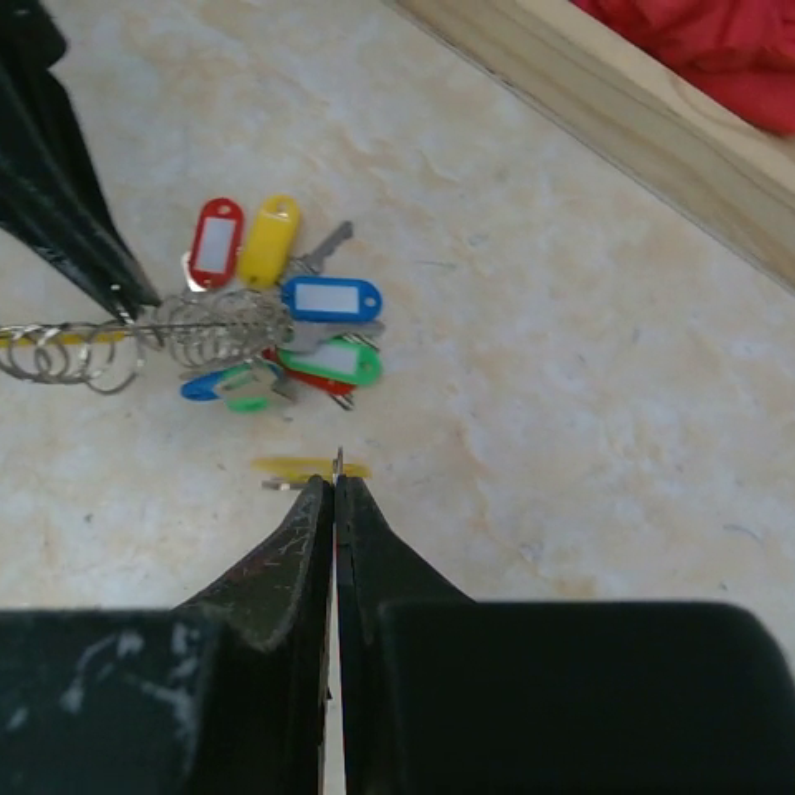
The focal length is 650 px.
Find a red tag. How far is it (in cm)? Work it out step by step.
Location: (217, 239)
Endpoints: (194, 238), (237, 248)
Apparent size = √((237 - 194)² + (248 - 238)²) = 44 px
Real size ≈ 2.3 cm
Distance from the camera = focal length · real size / apparent size = 650 · 2.3 / 44 = 34.0 cm
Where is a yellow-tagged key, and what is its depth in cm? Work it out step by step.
Location: (265, 252)
Endpoints: (249, 233), (288, 249)
Apparent size = √((288 - 249)² + (249 - 233)²) = 42 px
Real size ≈ 2.1 cm
Distance from the camera = focal length · real size / apparent size = 650 · 2.1 / 42 = 32.5 cm
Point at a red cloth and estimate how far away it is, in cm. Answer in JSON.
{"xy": [777, 62], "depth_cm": 30.1}
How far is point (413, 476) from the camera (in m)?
0.302
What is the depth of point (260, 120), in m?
0.339
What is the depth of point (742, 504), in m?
0.302
